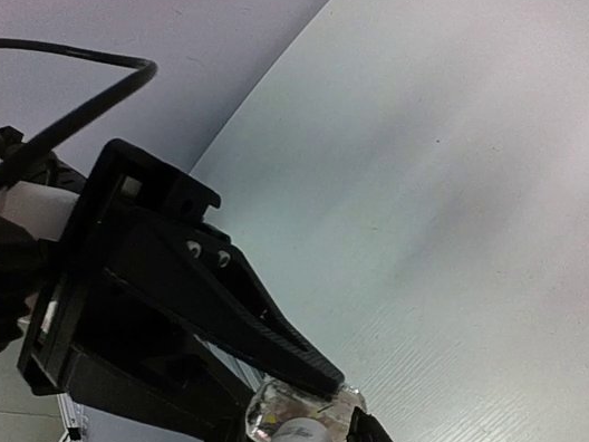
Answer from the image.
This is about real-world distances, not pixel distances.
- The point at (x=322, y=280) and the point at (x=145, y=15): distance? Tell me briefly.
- approx 44.4 cm
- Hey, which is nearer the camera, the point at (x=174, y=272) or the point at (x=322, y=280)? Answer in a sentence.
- The point at (x=174, y=272) is closer to the camera.
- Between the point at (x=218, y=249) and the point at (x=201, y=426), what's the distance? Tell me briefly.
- Best guess: 6.6 cm.
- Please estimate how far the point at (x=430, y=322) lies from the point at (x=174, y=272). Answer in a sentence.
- It comes to 29.2 cm.
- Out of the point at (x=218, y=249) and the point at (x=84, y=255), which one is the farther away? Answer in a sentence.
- The more distant is the point at (x=218, y=249).
